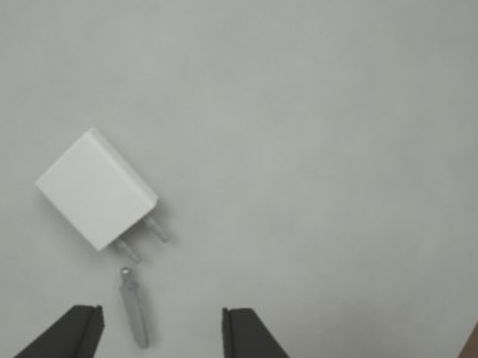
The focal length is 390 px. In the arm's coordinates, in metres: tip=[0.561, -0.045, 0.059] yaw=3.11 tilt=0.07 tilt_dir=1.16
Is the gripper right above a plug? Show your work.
Plug: pixel (100, 193)
Going straight down, the gripper lands at: (185, 185)
Gap right in the picture ≈ -0.038 m
Gap up in the picture ≈ 0.000 m
Picture right, in the arm's axes = (cos(yaw), sin(yaw)) = (cos(3.11), sin(3.11)) = (-1.000, 0.032)
Picture up, in the arm's axes = (-sin(yaw), cos(yaw)) = (-0.032, -1.000)
Move = gap right * picture right + gap up * picture up = -0.038 * (-1.000, 0.032) + 0.000 * (-0.032, -1.000) = (0.038, -0.001) m
Target = tip + move = (0.561, -0.045) + (0.038, -0.001) = (0.599, -0.046) m
Distance to move = sqrt(0.038^2 + (-0.001)^2) = 0.038 m
Lined up (within 0.02 m)? 0.038 >= 0.02, so no
